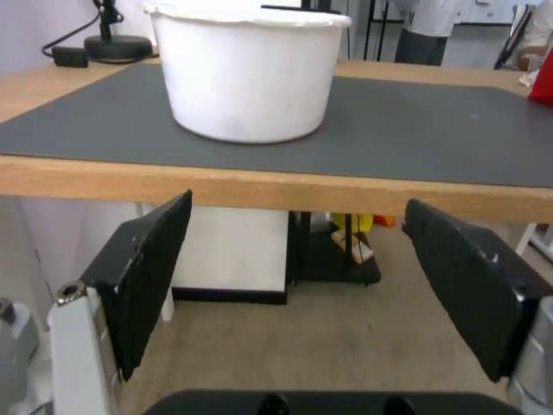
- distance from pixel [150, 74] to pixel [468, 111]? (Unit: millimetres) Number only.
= 556
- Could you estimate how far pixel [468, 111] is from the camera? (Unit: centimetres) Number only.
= 45.5
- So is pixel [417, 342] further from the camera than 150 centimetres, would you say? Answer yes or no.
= No.
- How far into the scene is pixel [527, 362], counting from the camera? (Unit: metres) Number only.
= 0.076
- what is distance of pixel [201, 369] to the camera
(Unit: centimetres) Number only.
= 97.4
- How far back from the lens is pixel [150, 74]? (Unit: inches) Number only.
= 20.4
